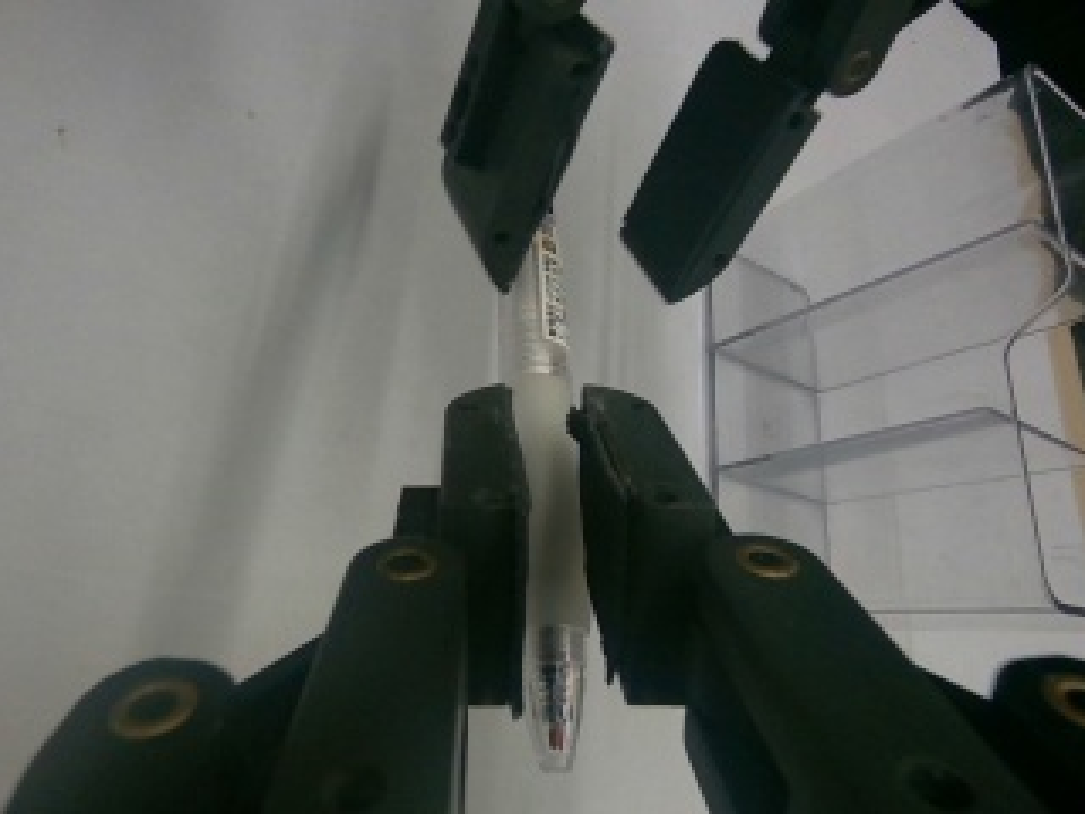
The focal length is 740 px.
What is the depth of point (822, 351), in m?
0.200
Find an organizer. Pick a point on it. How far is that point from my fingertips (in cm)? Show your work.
Where the fingertips would meet: pixel (538, 449), depth ~ 11.2 cm
Organizer: pixel (957, 439), depth ~ 16.3 cm
Ahead = object depth - fingertip depth = 16.3 - 11.2 = 5.1 cm
Right of the fingertips ~ 9.8 cm
Down from the fingertips ~ 0.1 cm
Distance = sqrt(ahead**2 + right**2 + down**2) = sqrt(5.1**2 + 9.8**2 + 0.1**2) = 11.0 cm
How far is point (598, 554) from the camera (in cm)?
8.3
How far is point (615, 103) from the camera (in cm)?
24.9
